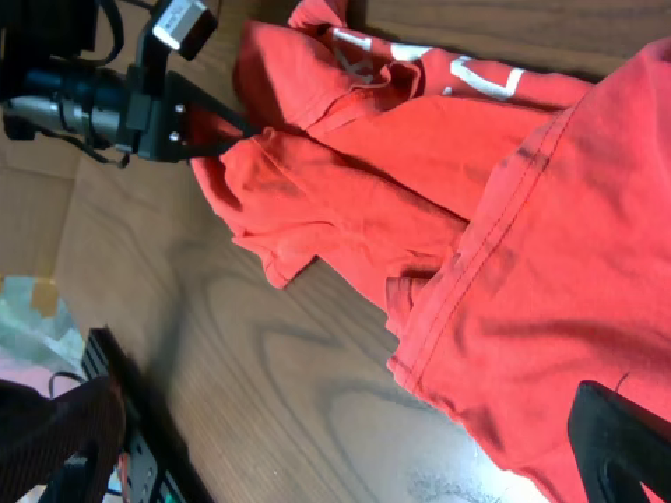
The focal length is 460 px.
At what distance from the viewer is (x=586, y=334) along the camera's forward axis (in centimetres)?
19.2

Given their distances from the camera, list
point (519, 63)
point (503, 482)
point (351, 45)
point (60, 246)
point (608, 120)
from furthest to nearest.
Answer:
1. point (60, 246)
2. point (351, 45)
3. point (519, 63)
4. point (503, 482)
5. point (608, 120)

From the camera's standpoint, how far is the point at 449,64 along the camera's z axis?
0.270m

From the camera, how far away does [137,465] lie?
1.515 ft

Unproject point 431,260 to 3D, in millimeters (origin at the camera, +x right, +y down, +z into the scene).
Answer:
(53, 5, 252)

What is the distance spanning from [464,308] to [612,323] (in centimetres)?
6.4

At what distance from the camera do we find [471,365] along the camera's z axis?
8.90 inches

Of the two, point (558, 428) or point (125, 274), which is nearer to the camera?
point (558, 428)

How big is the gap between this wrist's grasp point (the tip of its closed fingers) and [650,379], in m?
0.146

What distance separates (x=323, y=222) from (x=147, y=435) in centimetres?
32.3

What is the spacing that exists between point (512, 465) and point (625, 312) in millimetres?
94

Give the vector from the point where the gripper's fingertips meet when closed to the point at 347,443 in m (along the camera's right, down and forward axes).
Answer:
(0.006, 0.096, 0.212)

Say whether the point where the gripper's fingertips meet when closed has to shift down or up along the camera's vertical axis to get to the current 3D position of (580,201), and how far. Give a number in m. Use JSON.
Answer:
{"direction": "up", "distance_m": 0.056}

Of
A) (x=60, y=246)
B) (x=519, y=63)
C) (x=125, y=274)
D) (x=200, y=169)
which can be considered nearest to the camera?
(x=519, y=63)

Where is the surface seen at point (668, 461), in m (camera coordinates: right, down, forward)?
(0.050, 0.031, 0.066)

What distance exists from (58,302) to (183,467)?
679 millimetres

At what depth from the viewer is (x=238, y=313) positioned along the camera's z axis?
421 millimetres

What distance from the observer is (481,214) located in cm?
22.1

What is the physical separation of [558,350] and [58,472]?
7.42 inches

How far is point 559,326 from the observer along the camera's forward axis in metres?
0.200

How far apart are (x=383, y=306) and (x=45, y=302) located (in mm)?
918

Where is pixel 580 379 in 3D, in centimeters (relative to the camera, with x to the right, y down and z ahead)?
(10.5, 5.5, 19.0)

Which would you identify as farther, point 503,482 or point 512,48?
point 512,48

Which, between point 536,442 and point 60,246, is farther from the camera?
point 60,246

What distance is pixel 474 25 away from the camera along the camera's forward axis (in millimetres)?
274

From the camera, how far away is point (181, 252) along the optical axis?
524 millimetres

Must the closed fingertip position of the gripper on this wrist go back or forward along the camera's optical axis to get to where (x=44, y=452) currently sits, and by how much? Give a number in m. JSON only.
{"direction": "back", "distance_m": 0.022}
